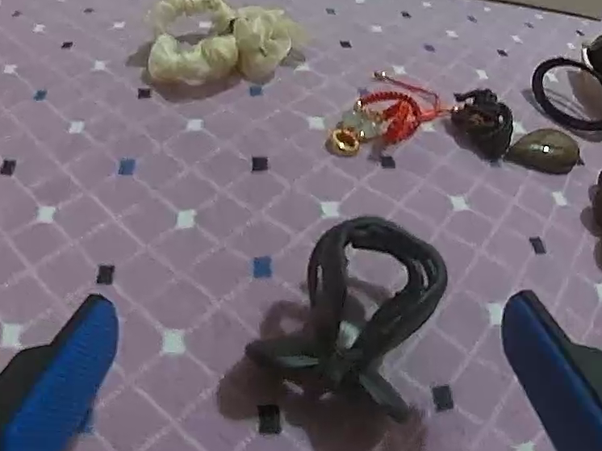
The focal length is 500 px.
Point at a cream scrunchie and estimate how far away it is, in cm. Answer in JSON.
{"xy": [249, 39], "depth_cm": 22.9}
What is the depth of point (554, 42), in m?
0.330
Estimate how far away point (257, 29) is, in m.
0.231
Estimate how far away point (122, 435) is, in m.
0.113
